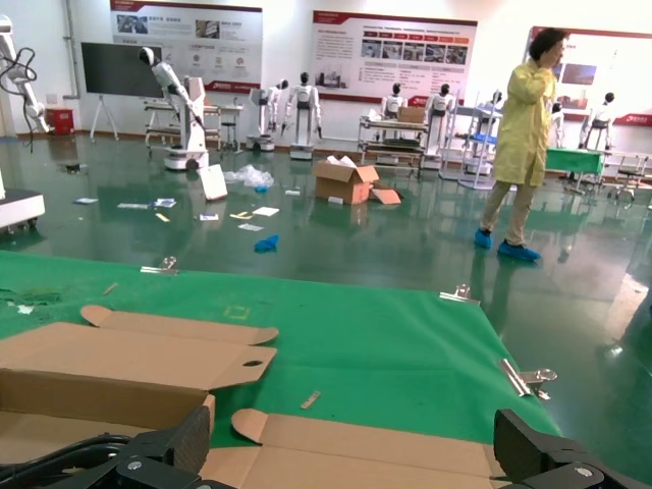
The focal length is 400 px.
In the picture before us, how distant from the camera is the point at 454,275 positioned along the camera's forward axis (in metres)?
2.830

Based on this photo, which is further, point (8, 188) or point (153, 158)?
point (153, 158)

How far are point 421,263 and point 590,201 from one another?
12.463 feet

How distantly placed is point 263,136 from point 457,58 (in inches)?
126.49

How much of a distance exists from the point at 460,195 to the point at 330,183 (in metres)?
1.940

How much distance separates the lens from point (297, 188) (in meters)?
4.866

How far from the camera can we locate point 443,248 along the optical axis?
334.6 centimetres

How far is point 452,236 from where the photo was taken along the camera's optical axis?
11.913 feet

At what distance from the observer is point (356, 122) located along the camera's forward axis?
649.6cm

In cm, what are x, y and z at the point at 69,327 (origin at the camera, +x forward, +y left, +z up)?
(56.2, 36.7, -11.4)

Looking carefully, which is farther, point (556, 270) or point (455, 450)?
point (556, 270)

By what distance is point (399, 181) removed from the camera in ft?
18.694

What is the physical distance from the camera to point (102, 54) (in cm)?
608.5

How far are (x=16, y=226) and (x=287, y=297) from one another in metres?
3.213

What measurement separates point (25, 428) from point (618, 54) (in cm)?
704.8

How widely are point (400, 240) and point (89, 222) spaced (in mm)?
2582

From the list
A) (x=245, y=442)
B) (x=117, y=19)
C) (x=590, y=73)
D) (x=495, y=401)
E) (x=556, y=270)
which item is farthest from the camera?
(x=117, y=19)

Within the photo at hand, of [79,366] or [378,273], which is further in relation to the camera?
[378,273]

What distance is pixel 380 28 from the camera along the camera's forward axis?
5924mm

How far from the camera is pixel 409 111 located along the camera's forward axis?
611.4 cm

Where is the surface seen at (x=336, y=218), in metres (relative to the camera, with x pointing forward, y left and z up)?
(3.920, -0.083, 0.281)

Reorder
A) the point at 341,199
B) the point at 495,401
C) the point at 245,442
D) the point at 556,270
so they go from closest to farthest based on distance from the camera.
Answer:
the point at 245,442 → the point at 495,401 → the point at 556,270 → the point at 341,199

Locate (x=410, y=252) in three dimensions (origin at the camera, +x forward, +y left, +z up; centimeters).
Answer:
(320.0, -65.5, -4.0)
